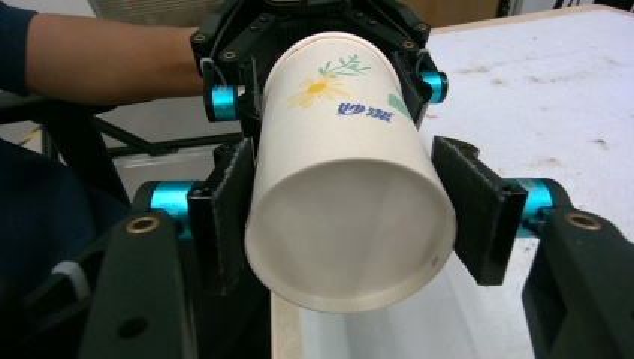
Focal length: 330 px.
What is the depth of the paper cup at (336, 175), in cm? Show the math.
Actual span ≈ 4.6 cm
Endpoints: (249, 212), (420, 140)
Span in pixels = sqrt((420 - 249)^2 + (212 - 140)^2) = 186 px
Distance from the camera = focal length * actual span / span in pixels = 330 * 4.6 / 186 = 8.2 cm
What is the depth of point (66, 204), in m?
0.304
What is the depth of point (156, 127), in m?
1.595
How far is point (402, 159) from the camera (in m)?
0.070
